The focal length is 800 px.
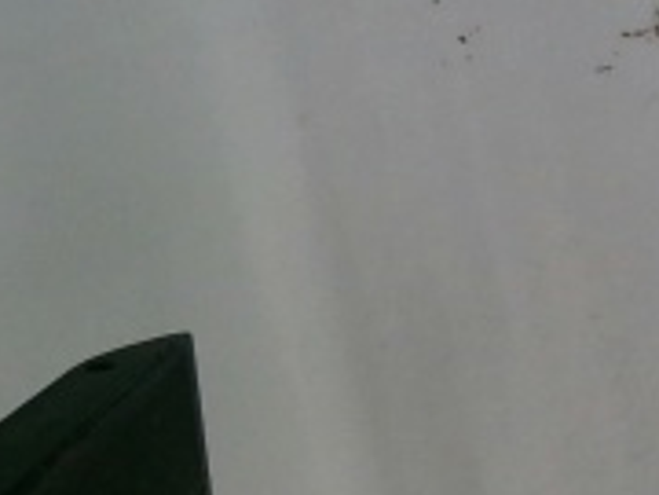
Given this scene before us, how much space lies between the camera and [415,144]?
22.4 centimetres

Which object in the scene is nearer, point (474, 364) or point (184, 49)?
point (474, 364)

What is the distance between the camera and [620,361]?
209 mm

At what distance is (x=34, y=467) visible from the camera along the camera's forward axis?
72 millimetres

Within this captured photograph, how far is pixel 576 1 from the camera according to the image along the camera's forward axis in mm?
227

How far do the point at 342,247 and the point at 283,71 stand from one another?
0.05 m

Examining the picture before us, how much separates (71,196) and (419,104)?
0.10m

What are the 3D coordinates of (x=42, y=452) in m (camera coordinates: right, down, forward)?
(-0.024, 0.018, 0.074)

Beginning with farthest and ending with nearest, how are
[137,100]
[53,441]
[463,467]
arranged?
[137,100]
[463,467]
[53,441]

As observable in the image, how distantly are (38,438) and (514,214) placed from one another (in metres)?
0.16

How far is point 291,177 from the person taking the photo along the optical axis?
226 mm

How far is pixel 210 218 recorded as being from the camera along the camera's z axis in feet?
0.74

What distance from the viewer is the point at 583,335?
0.693ft

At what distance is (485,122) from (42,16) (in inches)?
4.79

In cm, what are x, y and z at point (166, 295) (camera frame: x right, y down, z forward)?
(-4.1, 1.3, 22.3)

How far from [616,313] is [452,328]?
46 millimetres

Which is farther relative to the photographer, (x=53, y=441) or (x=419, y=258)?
(x=419, y=258)

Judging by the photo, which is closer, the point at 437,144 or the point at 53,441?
the point at 53,441

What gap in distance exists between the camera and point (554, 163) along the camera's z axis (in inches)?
8.65

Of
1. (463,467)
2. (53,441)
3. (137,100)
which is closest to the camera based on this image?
(53,441)

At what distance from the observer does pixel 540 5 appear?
22.8 cm

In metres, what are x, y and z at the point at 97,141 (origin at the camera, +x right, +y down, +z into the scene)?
(-0.059, -0.027, 0.232)

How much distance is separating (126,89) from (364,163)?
0.07 m
